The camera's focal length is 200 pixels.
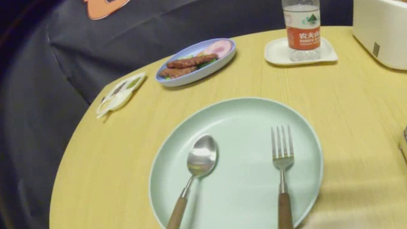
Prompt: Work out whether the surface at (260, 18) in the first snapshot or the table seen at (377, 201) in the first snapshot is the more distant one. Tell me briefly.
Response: I'd go with the surface at (260, 18) in the first snapshot.

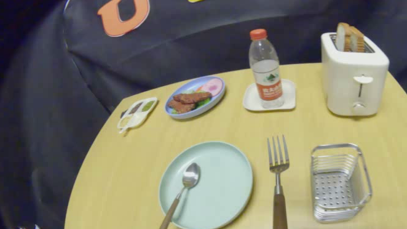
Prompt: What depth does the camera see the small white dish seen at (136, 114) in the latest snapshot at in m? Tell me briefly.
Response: Estimated at 0.75 m.

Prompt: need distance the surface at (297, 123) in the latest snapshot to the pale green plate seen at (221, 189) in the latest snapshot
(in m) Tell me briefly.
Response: The distance is about 0.24 m.

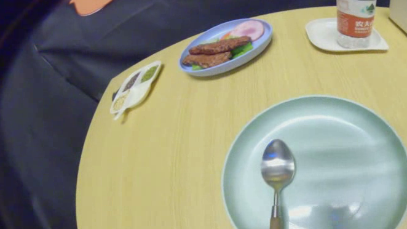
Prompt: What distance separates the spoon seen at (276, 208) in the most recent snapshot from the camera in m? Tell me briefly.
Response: The camera is 0.16 m from the spoon seen at (276, 208) in the most recent snapshot.

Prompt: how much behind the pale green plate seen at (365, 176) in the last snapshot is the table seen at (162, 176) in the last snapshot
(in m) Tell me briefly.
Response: My estimate is 0.16 m.

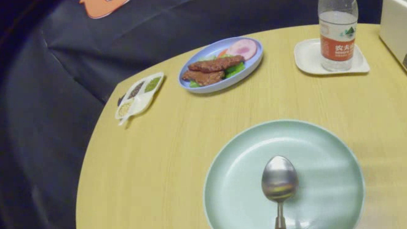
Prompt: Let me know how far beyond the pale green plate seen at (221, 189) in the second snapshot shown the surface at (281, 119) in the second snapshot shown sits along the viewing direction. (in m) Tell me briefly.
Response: That's about 0.09 m.

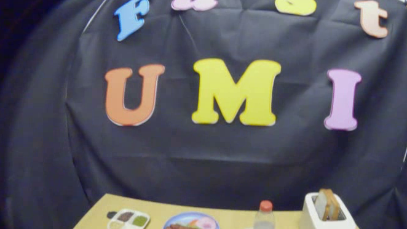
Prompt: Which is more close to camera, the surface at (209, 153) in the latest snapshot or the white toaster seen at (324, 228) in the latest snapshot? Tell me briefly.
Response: I'd say the white toaster seen at (324, 228) in the latest snapshot.

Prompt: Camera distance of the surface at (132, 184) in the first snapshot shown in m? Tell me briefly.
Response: Estimated at 0.29 m.

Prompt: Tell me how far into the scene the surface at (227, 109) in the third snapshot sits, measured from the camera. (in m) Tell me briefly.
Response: About 0.31 m from the camera.

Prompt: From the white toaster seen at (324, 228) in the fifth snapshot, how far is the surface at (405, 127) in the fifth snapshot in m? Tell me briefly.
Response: About 0.74 m apart.

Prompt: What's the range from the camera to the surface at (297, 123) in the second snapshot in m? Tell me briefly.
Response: Roughly 0.41 m from the viewpoint.

